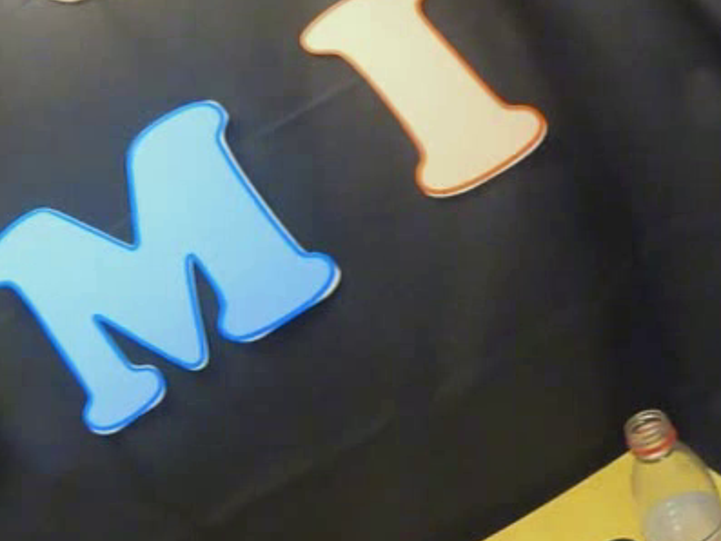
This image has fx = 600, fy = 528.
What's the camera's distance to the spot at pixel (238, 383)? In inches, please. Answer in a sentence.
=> Seen from the camera, the spot at pixel (238, 383) lies at a depth of 24.0 inches.
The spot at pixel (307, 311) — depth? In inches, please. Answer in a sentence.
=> As far as I can tell, the spot at pixel (307, 311) is 24.3 inches from the camera.
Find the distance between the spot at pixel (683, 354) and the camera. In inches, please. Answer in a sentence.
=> The spot at pixel (683, 354) has a depth from the camera of 24.5 inches.
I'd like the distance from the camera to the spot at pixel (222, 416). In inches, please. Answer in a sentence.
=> From the lens, the spot at pixel (222, 416) is about 23.9 inches away.
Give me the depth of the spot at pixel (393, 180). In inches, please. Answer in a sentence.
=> The spot at pixel (393, 180) has a depth from the camera of 24.7 inches.
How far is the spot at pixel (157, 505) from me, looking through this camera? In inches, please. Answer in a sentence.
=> The estimated depth of the spot at pixel (157, 505) from the camera is 23.5 inches.
